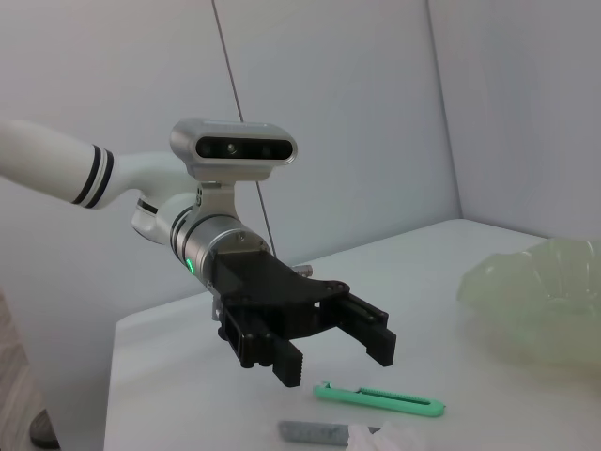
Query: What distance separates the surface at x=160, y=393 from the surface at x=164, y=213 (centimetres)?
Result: approximately 19.5 cm
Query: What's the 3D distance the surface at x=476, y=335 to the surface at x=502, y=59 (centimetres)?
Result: approximately 42.4 cm
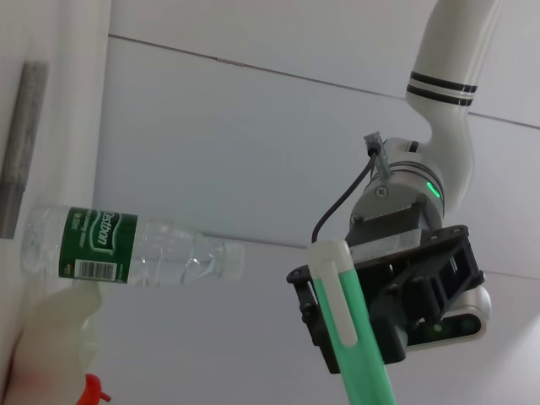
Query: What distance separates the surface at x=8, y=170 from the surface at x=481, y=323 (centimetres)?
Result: approximately 34.1 cm
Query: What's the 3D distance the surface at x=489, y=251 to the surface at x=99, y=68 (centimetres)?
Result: approximately 85.3 cm
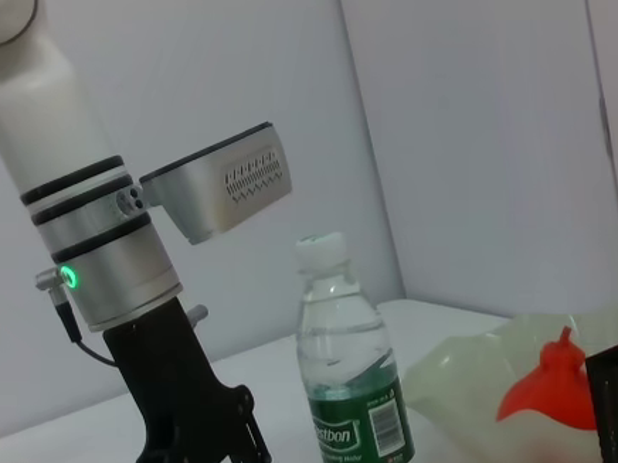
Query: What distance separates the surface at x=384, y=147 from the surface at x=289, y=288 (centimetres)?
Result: approximately 20.3 cm
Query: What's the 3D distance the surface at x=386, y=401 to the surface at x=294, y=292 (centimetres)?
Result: approximately 52.1 cm
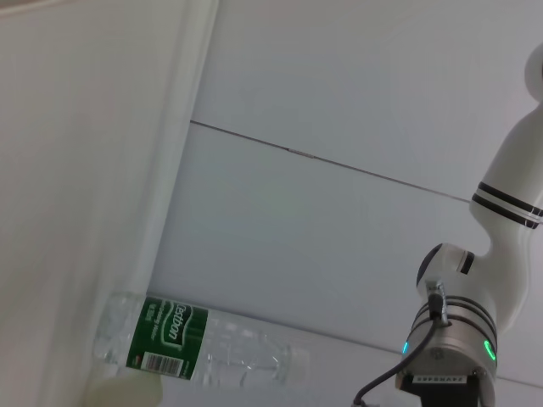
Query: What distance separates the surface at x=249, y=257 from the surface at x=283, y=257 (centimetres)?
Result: approximately 6.2 cm
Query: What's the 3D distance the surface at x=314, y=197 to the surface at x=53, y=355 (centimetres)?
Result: approximately 64.8 cm
